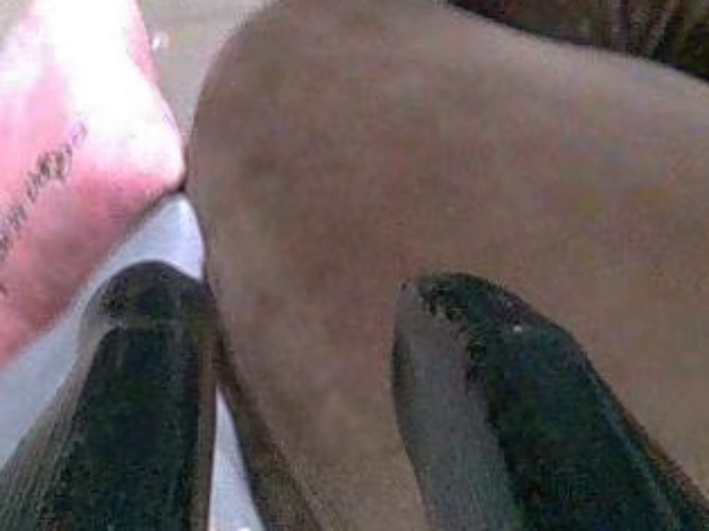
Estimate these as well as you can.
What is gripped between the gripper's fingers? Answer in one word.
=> Nothing
How far into the scene is the spot at column 527, row 176, counting from the camera (cm)?
=> 50.4
How far off is the spot at column 527, row 176 from the surface at column 165, row 435 (cm)?
=> 45.4
Looking at this photo, what's the depth of the surface at column 235, row 401 (cm)?
=> 42.9
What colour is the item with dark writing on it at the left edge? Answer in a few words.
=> Pinkish red
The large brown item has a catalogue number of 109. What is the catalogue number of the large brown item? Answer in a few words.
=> 109
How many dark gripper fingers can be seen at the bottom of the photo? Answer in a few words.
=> Two fingers
